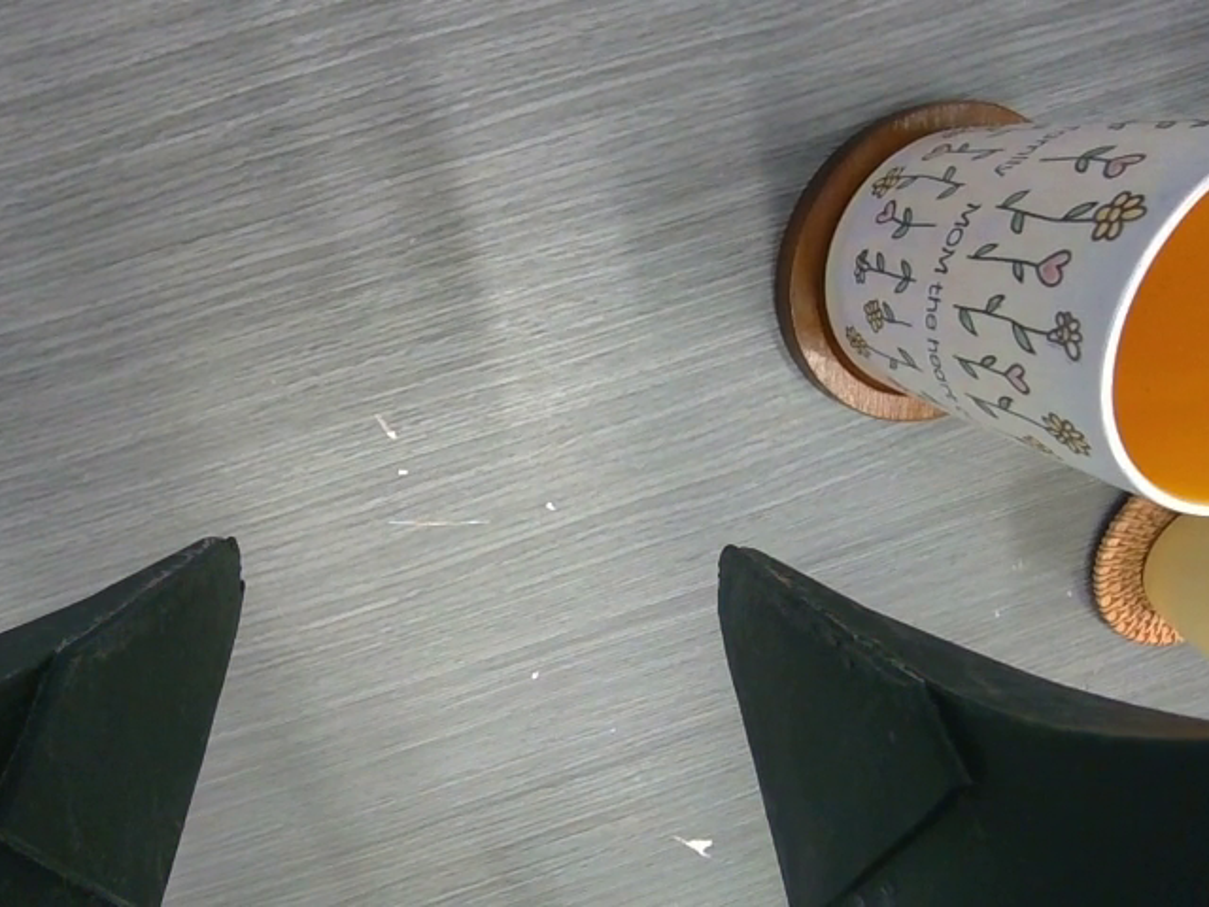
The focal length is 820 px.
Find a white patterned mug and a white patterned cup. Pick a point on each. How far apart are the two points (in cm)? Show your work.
White patterned mug: at (1060, 263), depth ~ 17.9 cm
White patterned cup: at (1011, 222), depth ~ 19.6 cm
Gap across the image ~ 1.4 cm
Depth gap = 19.6 - 17.9 = 1.7 cm
Total distance = sqrt(gap across the image**2 + depth gap**2) = sqrt(1.4**2 + 1.7**2) = 2.2 cm
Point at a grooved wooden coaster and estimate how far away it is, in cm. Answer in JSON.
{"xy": [905, 127], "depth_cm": 26.3}
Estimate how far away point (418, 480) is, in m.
0.292
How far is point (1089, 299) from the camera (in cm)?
17.1
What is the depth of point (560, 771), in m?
0.346
